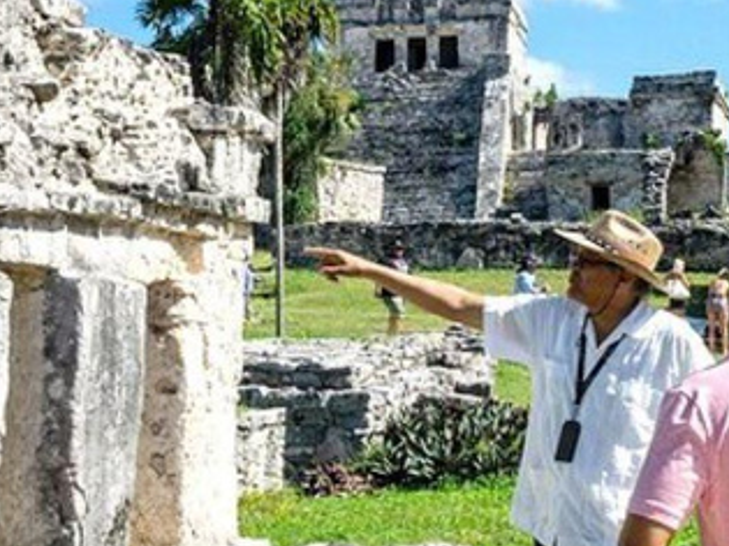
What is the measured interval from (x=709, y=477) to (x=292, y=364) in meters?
14.1

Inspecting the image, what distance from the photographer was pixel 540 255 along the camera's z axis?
34813 mm

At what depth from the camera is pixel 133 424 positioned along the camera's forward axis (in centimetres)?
864

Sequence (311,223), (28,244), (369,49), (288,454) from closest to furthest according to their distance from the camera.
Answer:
(28,244) → (288,454) → (311,223) → (369,49)

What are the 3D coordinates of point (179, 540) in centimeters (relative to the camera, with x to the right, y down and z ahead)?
(-105, 152, 952)

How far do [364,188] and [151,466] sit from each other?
34879mm

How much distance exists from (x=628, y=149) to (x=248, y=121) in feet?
127

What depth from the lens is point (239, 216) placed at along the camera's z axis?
10228 mm

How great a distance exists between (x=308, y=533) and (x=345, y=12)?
4260cm

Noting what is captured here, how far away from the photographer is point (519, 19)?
52913 mm

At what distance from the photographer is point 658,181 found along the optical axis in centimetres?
4171

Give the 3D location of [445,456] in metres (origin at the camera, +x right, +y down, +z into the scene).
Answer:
(0.77, 1.75, 15.83)

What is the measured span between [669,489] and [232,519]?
7298 millimetres

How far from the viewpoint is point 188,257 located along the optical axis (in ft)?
32.2

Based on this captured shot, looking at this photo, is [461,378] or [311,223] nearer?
[461,378]

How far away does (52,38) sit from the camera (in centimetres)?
854

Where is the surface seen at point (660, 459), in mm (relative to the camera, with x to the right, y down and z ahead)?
(560, 353, 3116)

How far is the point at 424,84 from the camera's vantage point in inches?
2000

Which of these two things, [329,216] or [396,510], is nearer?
[396,510]

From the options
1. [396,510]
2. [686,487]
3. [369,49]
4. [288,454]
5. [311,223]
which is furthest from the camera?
[369,49]

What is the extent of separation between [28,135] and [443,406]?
944 centimetres

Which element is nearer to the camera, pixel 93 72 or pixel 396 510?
pixel 93 72

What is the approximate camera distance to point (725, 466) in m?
3.10
